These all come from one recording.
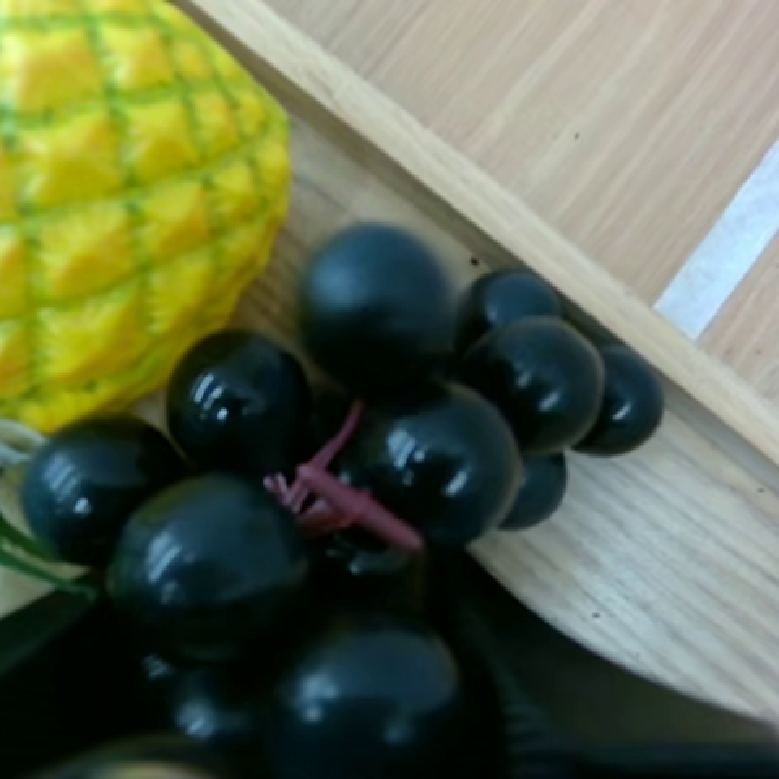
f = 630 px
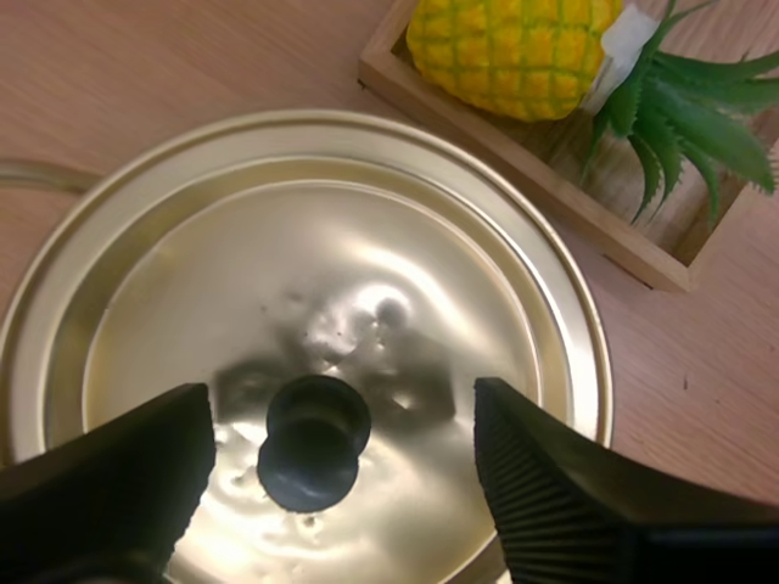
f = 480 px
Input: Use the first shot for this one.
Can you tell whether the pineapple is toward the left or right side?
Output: left
